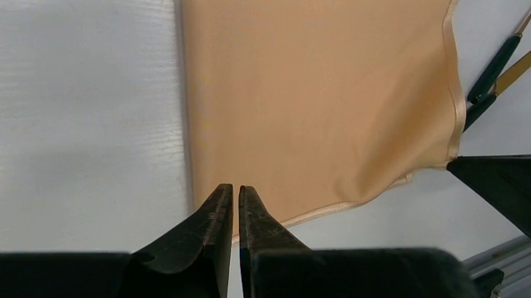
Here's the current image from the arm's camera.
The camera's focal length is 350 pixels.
- Does reaching the dark handle located at (484, 83) mean moving the hand left or right? Format: JSON
- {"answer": "right"}
- Current distance from fingertips to the gold blade located at (504, 77)? Answer in millimetres. Format: JSON
- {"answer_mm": 378}
- Are the gripper fingertips closer than 70 millimeters to the cloth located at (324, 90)? Format: JSON
- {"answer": false}
- If the end effector travels 100 millimeters straight along where it's pointed, does it stop short of the dark handle located at (484, 83)? Format: JSON
- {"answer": true}
